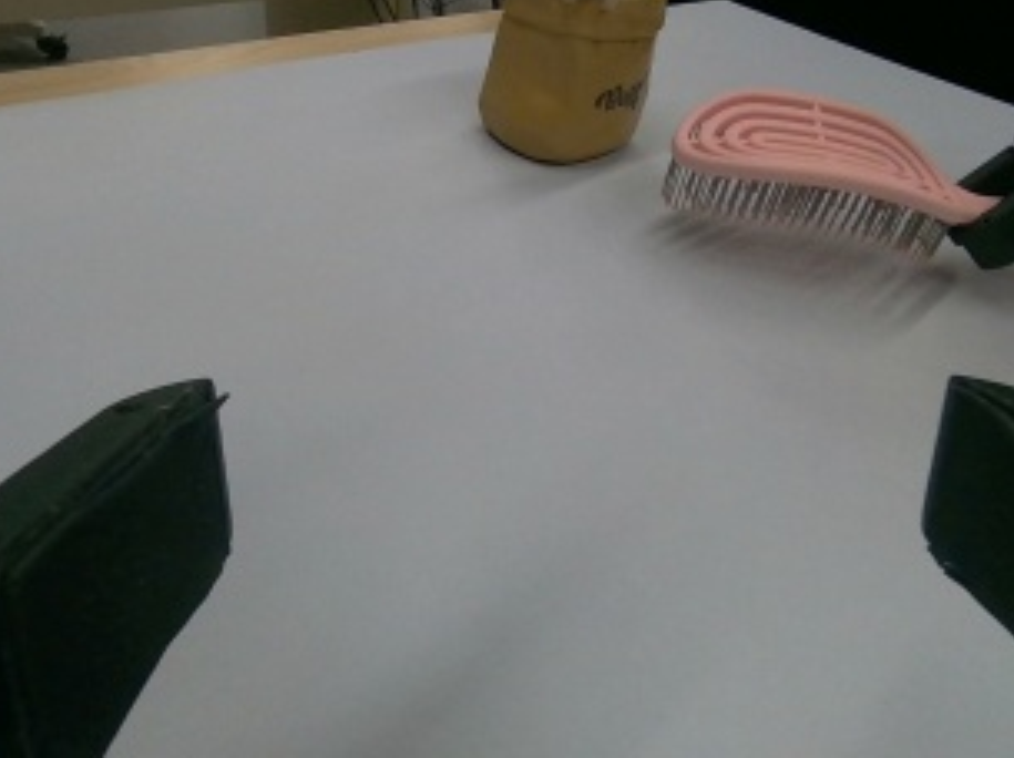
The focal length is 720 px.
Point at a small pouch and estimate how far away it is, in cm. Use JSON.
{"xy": [573, 41], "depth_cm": 31.5}
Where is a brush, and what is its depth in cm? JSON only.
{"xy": [789, 161], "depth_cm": 27.1}
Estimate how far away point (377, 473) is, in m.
0.20
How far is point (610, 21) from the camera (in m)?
0.31
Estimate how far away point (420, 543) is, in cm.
18.0
